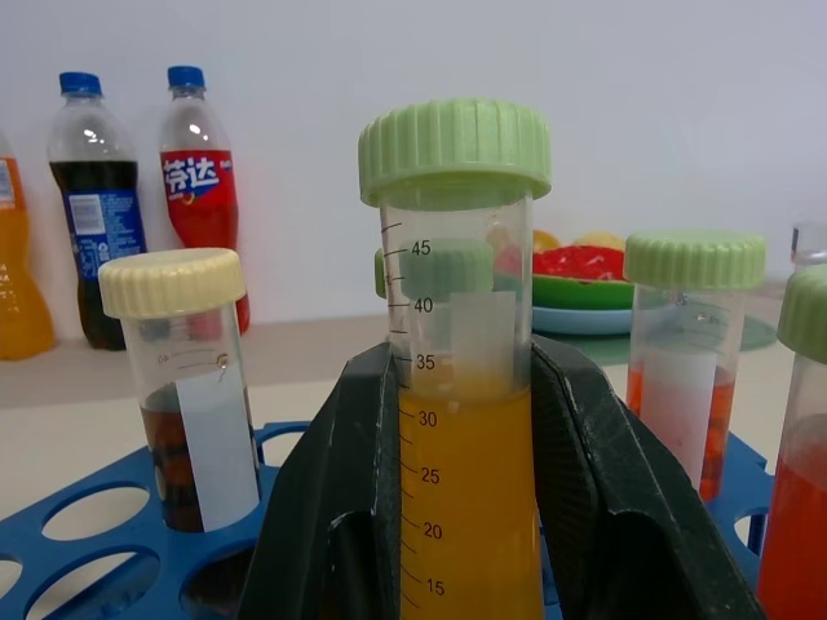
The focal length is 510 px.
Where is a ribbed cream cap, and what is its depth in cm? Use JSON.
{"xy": [157, 284], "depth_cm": 12.4}
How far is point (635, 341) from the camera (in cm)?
15.1
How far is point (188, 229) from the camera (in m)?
0.467
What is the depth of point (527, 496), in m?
0.089
